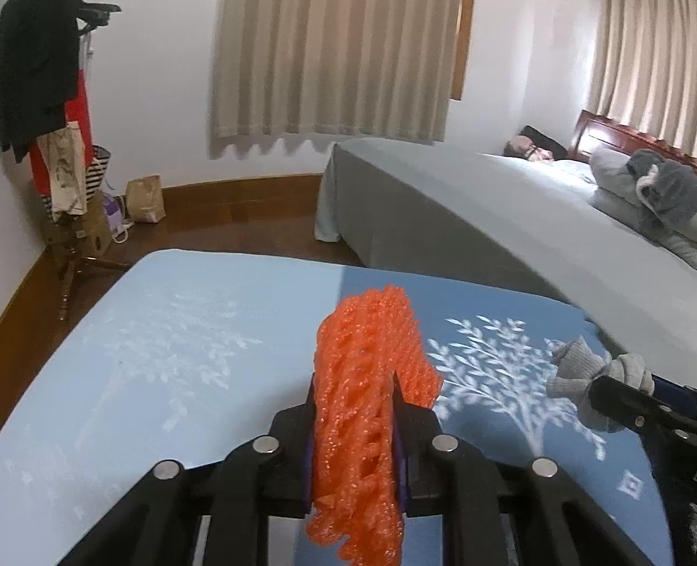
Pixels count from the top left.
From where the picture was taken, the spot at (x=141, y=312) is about 29.2 cm away.
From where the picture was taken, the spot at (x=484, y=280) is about 75.9 cm away.
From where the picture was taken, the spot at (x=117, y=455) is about 16.4 cm away.
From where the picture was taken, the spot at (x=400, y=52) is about 168.9 cm away.
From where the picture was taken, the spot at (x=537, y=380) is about 26.4 cm away.
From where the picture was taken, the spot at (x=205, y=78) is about 146.4 cm away.
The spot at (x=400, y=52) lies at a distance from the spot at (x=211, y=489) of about 224.3 cm.
